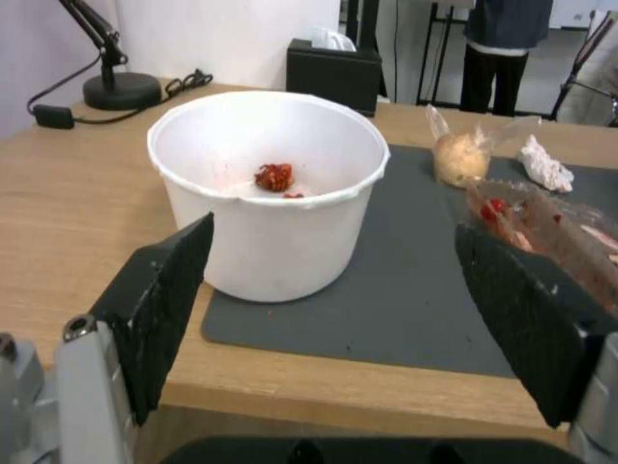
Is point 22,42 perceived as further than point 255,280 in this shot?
Yes

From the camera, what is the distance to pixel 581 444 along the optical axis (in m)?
0.075

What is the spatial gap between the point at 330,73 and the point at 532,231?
0.437 m

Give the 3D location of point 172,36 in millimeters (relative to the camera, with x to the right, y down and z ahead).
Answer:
(-336, -366, 775)

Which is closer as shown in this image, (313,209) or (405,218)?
(313,209)

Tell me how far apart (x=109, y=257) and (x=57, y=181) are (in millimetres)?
176

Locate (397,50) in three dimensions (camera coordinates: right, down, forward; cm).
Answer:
(79.1, -120.9, 276.6)

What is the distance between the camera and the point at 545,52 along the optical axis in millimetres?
2601

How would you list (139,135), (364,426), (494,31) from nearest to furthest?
(364,426) → (139,135) → (494,31)

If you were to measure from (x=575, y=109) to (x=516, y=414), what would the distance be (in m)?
2.245

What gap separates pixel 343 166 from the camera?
382 mm

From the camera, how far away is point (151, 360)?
8.5 centimetres

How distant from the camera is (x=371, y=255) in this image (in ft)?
1.166

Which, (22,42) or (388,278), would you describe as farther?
(22,42)

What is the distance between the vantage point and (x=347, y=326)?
285 millimetres

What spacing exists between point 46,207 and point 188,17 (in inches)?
20.85

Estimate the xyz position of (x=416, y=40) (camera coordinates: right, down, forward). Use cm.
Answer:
(93.8, -125.3, 271.1)

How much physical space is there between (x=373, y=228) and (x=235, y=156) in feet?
0.626

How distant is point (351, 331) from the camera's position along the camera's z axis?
0.281m

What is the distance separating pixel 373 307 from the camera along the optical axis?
0.303 metres

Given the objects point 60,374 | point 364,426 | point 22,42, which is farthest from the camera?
point 22,42

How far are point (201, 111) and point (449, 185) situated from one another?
369 mm

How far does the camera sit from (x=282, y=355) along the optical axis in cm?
26.1
